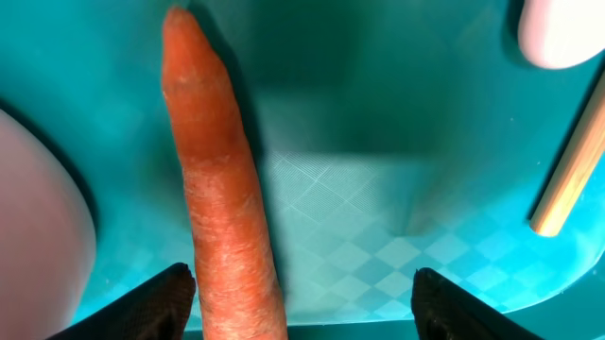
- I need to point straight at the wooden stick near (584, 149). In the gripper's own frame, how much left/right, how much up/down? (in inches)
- 3.0 inches right, 1.6 inches up
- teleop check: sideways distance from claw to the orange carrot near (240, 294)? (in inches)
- 0.7 inches left
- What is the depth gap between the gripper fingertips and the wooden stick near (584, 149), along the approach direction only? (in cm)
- about 0.6 centimeters
